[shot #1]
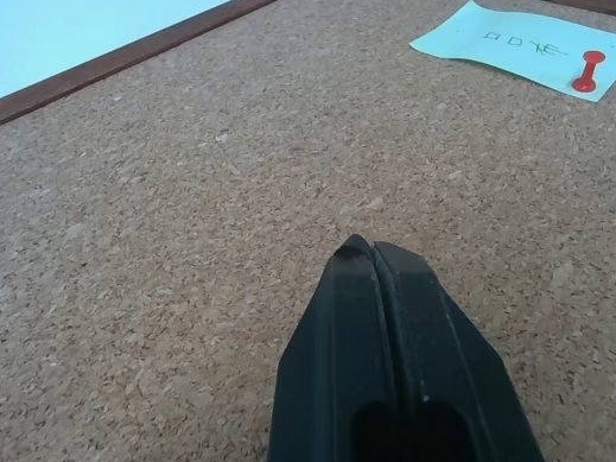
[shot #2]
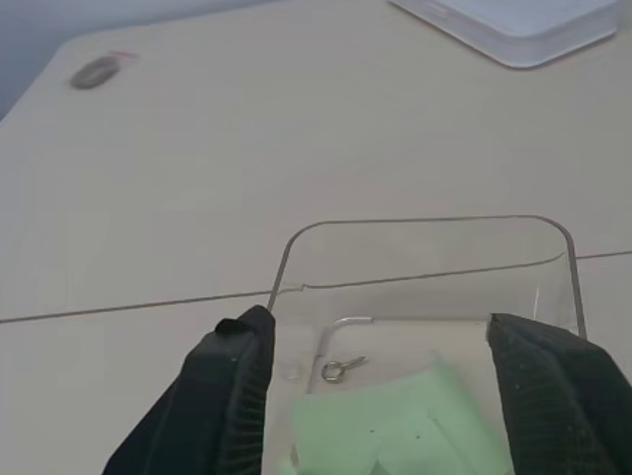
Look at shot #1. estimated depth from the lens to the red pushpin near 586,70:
15.1 centimetres
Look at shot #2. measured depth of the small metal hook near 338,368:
23.9 centimetres
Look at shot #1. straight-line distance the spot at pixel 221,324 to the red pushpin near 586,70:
14.5 centimetres
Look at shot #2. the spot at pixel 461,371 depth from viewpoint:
22.5 centimetres
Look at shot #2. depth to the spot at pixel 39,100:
54.8 centimetres
